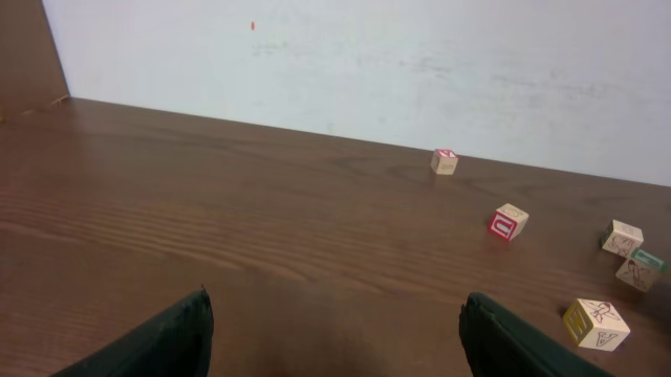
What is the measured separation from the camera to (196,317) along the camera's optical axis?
86 millimetres

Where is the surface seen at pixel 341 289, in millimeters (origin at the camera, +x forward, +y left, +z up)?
(319, -3, -94)

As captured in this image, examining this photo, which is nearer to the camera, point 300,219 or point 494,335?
point 494,335

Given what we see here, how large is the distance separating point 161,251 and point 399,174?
341 mm

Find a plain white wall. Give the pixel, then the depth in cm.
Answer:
(367, 52), 54.3 cm

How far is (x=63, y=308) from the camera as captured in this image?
270 mm

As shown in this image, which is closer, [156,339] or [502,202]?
[156,339]

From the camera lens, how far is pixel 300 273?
0.330 metres

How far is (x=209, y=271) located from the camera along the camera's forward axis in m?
0.320

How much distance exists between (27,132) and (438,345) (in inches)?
24.99

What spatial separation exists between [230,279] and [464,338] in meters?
0.262

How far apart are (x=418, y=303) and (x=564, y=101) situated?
0.446 m

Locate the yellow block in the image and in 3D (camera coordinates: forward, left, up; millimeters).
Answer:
[597,324], at (277, -213, -111)

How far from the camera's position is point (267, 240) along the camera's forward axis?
366 mm

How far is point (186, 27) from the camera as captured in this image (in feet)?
1.823

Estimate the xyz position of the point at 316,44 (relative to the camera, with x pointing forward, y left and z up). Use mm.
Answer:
(546, 35, 233)

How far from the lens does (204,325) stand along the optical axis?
0.302 ft

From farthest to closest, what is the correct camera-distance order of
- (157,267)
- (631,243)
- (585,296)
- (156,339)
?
(631,243) → (585,296) → (157,267) → (156,339)

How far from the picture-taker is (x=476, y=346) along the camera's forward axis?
0.086 meters
